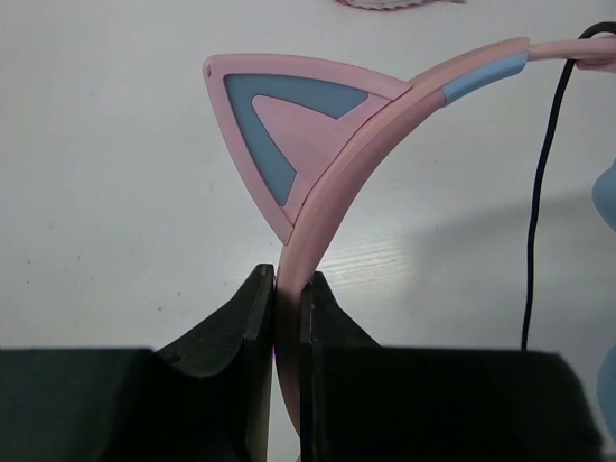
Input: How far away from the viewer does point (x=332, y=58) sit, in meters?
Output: 0.411 m
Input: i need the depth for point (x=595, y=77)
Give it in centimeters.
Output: 34.3 cm
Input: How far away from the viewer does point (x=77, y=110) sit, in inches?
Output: 19.5 in
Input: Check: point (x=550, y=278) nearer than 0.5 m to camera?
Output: Yes
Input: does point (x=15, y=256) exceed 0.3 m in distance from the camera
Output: Yes
